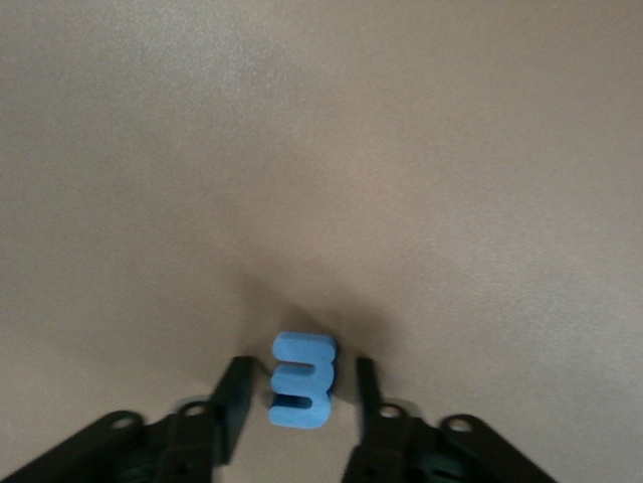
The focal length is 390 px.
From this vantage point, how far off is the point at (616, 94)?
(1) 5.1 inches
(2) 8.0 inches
1
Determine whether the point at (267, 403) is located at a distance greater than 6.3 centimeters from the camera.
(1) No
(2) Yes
2
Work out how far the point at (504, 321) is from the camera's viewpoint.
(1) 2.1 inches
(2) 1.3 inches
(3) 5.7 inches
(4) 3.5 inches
3
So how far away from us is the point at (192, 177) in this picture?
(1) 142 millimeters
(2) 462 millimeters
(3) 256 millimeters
1
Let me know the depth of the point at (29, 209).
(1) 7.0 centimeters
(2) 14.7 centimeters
2
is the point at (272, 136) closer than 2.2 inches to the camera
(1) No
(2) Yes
1
